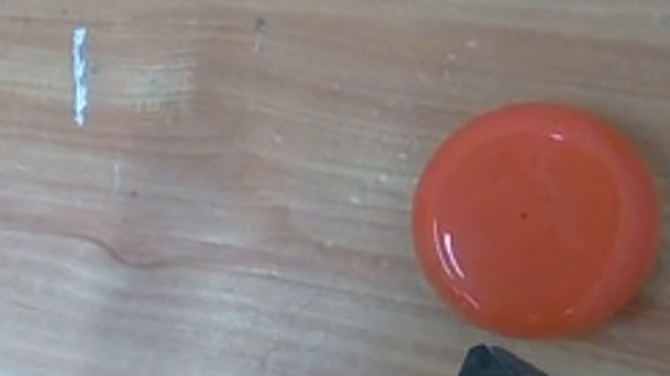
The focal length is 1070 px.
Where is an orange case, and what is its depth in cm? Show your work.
Position in the image: (539, 220)
Opposite edges: (413, 222), (660, 222)
Span in the image = 660 - 413 = 247 px
True span ~ 4.8 cm
Distance = focal length * true span / span in the image = 1070 * 4.8 / 247 = 20.8 cm
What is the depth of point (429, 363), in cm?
24.0
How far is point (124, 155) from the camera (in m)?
0.275
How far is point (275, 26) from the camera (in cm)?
26.2
